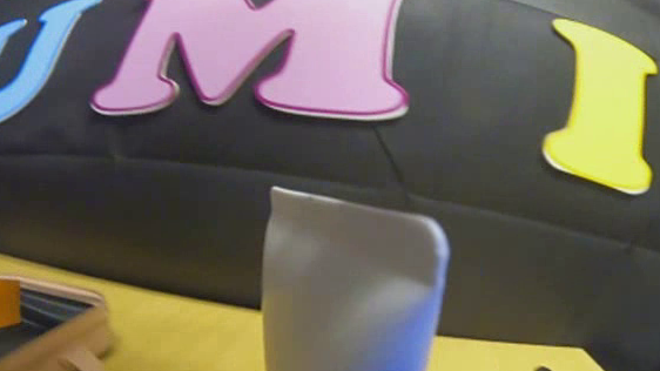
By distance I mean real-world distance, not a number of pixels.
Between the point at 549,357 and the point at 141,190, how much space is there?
623 millimetres

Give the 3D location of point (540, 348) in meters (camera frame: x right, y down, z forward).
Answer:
(0.323, 0.257, 0.445)

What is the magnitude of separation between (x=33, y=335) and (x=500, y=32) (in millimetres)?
687

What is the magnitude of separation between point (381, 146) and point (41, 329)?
0.473 meters

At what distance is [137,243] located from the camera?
469mm

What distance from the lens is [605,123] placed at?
1.281 ft

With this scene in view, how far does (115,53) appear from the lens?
0.417 m

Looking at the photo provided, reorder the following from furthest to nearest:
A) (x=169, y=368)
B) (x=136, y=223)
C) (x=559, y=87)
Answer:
(x=136, y=223) > (x=559, y=87) > (x=169, y=368)

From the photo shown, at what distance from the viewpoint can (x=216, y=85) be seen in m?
0.415

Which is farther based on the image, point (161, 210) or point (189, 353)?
point (161, 210)

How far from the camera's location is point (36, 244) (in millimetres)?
489

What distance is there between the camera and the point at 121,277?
49.4cm

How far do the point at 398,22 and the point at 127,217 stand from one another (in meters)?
0.441

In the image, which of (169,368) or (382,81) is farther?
(382,81)

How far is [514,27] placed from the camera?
39.1 centimetres

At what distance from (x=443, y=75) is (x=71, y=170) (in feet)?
1.643

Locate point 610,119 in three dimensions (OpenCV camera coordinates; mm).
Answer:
(362, -130, 389)

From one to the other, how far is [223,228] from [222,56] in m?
0.241

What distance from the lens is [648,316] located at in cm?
41.7

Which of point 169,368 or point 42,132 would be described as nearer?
point 169,368

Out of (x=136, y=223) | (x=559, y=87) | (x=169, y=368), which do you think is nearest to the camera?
(x=169, y=368)

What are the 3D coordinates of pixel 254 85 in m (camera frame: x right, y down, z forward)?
(-0.085, -0.135, 0.414)

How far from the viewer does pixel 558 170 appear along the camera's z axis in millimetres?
401
